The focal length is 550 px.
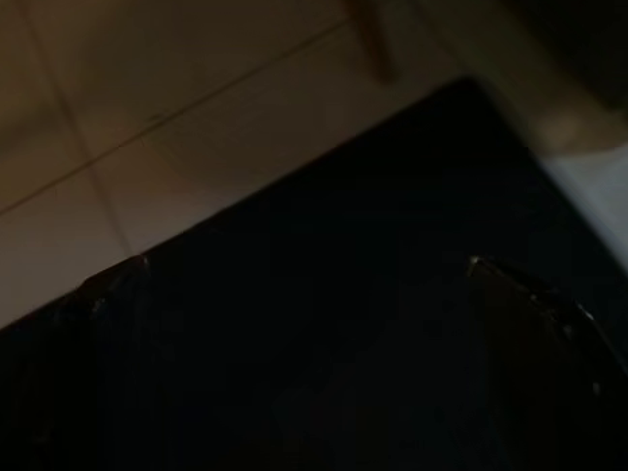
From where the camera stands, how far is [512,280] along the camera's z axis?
0.099 m

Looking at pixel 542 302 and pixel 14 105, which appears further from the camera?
pixel 14 105

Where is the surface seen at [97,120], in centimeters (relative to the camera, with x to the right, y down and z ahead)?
(-32.7, -17.3, 80.1)

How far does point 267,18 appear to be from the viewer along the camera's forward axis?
825mm

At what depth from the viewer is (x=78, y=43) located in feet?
2.707

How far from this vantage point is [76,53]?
0.823 m

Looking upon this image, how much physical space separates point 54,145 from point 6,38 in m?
0.212

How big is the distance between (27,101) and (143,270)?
0.845 meters

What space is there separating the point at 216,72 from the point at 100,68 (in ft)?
0.602

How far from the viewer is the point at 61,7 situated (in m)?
0.839

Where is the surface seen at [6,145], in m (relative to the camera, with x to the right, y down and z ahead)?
(-0.472, -0.138, 0.800)

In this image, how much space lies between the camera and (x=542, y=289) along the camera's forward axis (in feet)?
0.307

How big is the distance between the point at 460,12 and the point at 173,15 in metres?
0.441

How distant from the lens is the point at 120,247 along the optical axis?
75.3 centimetres

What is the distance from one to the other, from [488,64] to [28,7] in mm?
731

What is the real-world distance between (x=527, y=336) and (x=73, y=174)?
0.805 meters

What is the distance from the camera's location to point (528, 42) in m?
0.826

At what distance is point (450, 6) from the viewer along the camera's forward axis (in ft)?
2.740

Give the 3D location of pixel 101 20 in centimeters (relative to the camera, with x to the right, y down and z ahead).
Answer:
(-33.6, -33.9, 83.1)
